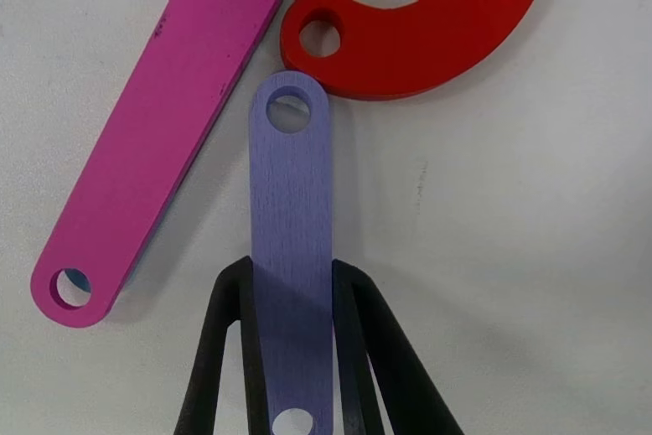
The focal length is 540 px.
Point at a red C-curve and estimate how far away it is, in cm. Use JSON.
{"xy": [408, 42], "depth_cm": 11.8}
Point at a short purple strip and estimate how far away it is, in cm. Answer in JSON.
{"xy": [290, 193], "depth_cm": 11.3}
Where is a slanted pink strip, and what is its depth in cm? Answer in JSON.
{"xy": [148, 158], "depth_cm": 12.2}
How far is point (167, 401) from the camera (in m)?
0.142
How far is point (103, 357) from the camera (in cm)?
14.0
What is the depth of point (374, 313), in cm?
10.8
